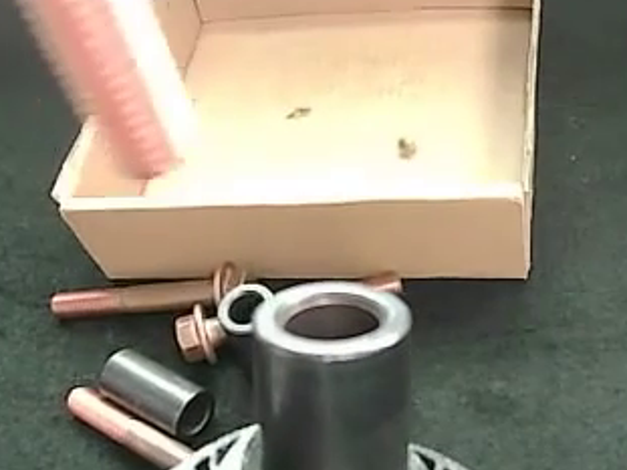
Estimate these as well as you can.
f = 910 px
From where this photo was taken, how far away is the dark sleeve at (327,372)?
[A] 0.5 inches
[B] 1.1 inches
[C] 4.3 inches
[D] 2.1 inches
C
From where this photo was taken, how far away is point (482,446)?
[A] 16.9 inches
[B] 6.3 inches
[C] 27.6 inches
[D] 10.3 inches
D
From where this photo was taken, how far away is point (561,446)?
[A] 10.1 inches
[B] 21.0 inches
A
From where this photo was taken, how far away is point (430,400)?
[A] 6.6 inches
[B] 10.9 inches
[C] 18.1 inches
B
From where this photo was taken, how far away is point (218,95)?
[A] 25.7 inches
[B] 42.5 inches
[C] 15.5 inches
C
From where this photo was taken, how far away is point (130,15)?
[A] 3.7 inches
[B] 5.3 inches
A
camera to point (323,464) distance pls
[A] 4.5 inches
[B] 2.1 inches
A
